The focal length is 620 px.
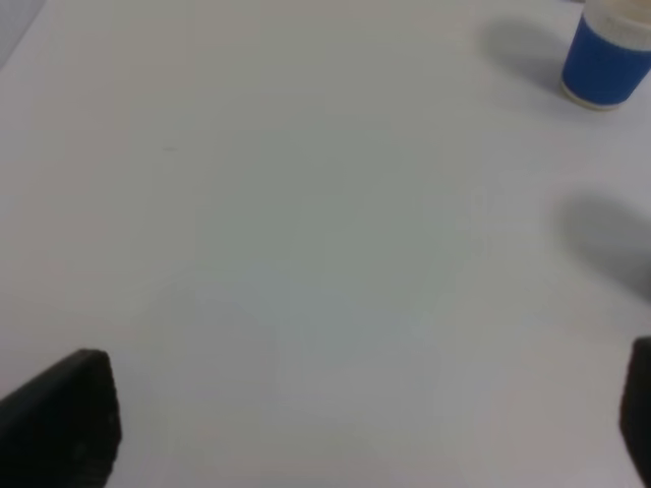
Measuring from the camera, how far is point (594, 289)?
1.448 ft

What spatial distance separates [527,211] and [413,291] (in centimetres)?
12.5

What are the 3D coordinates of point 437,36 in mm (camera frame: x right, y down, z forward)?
(115, -209, 635)

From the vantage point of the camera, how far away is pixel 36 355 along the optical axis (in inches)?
15.13

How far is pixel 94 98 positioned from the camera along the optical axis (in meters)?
0.545

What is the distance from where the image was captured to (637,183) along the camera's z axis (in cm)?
51.3

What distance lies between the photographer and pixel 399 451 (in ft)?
1.176

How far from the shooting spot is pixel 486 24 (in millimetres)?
652

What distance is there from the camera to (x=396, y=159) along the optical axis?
1.695 ft

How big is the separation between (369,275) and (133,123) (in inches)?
9.69

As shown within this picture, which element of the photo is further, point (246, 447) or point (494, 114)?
point (494, 114)

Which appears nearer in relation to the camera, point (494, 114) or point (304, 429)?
point (304, 429)

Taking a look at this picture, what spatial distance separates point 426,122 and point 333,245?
0.548ft

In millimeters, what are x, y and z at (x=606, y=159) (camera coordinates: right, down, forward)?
(240, -69, 530)

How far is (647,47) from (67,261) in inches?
18.09

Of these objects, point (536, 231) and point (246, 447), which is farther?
point (536, 231)

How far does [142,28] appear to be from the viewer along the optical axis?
2.022 ft
